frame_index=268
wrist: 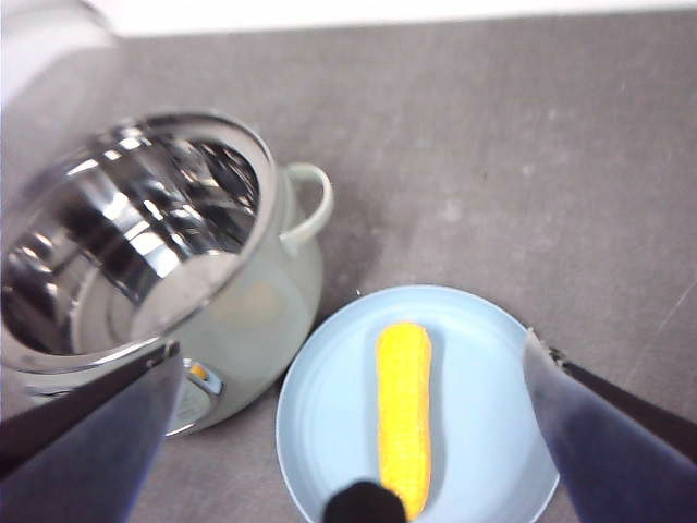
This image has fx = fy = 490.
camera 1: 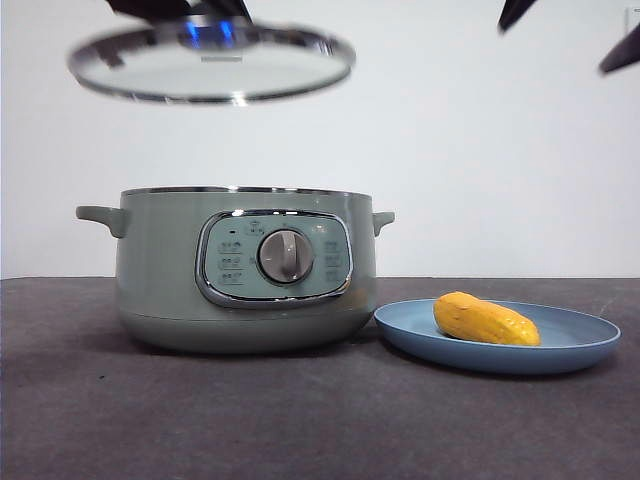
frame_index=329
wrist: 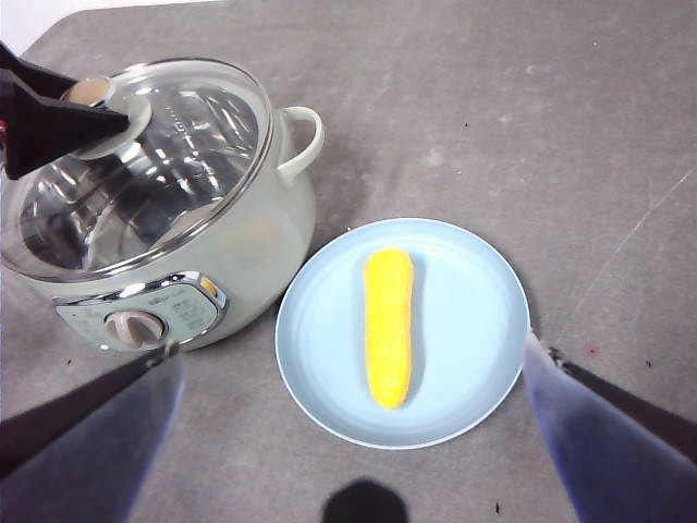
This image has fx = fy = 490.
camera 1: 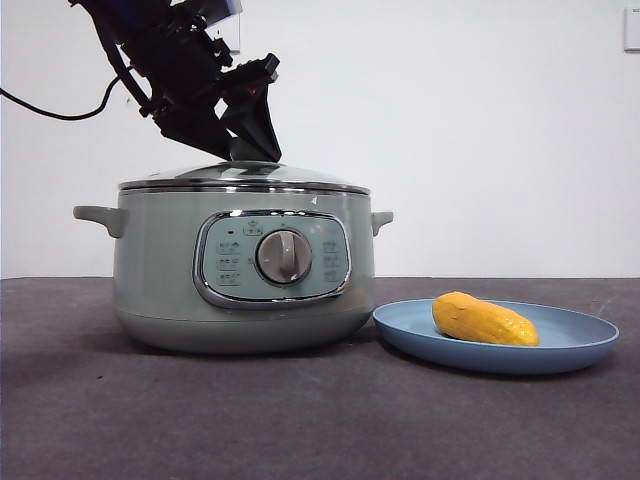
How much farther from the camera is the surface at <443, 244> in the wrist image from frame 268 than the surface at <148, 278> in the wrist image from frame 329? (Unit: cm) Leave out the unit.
11.8
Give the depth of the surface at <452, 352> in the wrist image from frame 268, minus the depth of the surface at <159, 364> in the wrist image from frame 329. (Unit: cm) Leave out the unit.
27.3
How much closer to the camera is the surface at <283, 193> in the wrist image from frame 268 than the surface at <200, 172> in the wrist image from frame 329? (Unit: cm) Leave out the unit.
15.5
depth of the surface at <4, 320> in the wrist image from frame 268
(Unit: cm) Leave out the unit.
34.8
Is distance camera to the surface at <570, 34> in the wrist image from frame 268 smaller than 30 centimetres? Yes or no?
No
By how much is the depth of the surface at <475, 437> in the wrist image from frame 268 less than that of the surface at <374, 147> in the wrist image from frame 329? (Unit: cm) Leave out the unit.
20.3
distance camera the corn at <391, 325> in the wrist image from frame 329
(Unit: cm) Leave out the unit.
37.0
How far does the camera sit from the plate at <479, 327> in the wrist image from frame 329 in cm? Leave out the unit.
39.2
